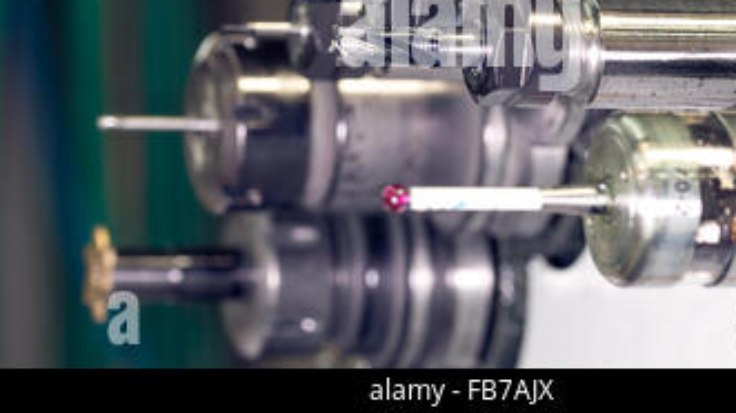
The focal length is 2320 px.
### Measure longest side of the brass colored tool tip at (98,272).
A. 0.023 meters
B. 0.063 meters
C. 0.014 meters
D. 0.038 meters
D

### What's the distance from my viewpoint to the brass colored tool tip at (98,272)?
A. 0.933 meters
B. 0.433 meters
A

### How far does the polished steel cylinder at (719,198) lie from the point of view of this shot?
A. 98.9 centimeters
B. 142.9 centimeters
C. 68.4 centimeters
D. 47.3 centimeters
C

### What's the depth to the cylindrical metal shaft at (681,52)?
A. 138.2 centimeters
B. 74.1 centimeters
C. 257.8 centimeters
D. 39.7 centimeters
B

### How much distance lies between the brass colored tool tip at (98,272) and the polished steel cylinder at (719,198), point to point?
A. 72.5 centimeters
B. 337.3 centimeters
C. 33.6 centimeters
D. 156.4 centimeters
C

